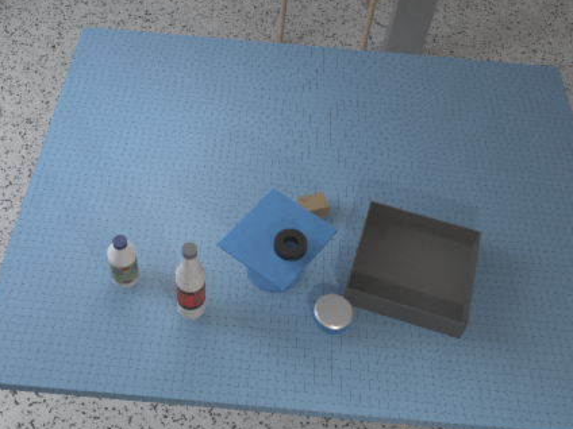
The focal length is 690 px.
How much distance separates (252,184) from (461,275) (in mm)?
545

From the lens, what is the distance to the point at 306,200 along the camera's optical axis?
1.671 metres

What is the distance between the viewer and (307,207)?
1.660 m

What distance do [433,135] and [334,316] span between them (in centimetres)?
65.5

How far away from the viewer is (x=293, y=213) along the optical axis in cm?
152.5

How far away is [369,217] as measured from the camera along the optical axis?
1702mm

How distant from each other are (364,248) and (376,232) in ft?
0.192

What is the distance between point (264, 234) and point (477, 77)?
94.0cm

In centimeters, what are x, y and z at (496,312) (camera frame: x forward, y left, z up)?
(158.2, -46.7, -21.7)

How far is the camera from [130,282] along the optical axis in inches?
59.75

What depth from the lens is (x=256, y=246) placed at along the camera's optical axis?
146.5cm

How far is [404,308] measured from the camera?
1502mm

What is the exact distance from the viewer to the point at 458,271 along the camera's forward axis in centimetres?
163.3

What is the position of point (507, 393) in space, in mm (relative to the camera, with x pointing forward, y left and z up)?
(1470, -454, -368)

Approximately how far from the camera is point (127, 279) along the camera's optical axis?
1.504 m

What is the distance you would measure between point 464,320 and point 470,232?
22.4 centimetres

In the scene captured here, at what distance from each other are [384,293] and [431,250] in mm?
175

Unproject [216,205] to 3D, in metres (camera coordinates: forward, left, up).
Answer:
(1.684, 0.170, 0.021)
